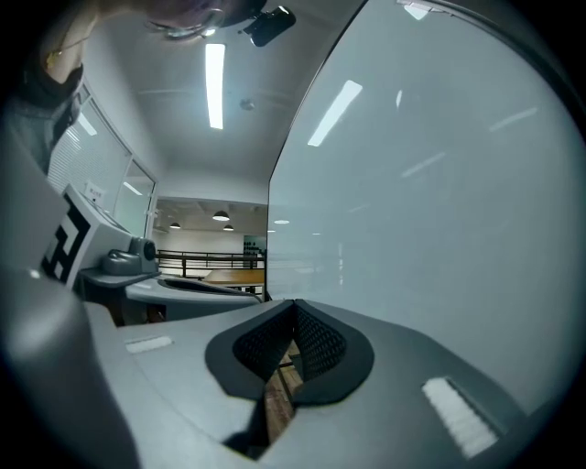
[request] How far off is the surface at (x=181, y=183) from the surface at (x=189, y=294)?
[reply] 3.23 metres
[request] Let me check the distance from the surface at (x=243, y=142) to the surface at (x=197, y=138).
[reply] 0.80 metres
[request] Distance between the surface at (x=179, y=283) and the surface at (x=226, y=157) please
[reply] 2.82 metres
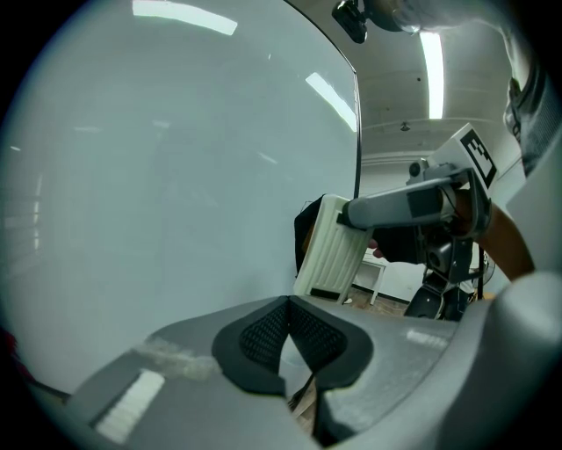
[request] How far off is the surface at (x=334, y=235) from the surface at (x=281, y=303)?
[reply] 0.07 metres
[request] Let me check the distance from the surface at (x=405, y=216) to the surface at (x=323, y=274).
[reply] 0.08 metres
[request] Distance between the surface at (x=252, y=317) and the surface at (x=350, y=277) please
[reply] 0.09 metres
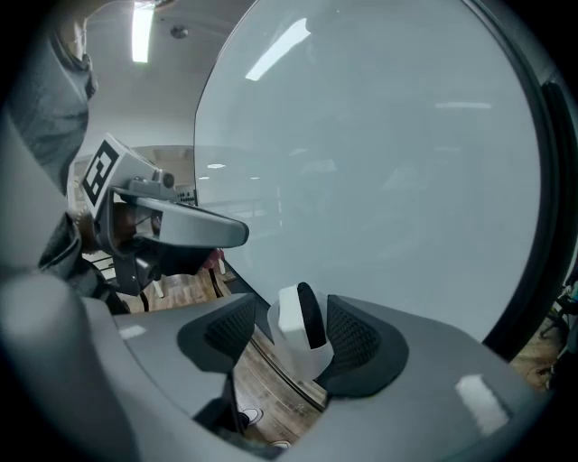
[request] How far off is the surface at (x=315, y=269) from the surface at (x=341, y=241)?
[reply] 0.05 metres
[request] Let me check the distance from the surface at (x=395, y=225) to the surface at (x=409, y=265).
[reply] 0.04 metres
[request] Distance between the surface at (x=369, y=243) and the surface at (x=359, y=294) please
[reply] 0.06 metres
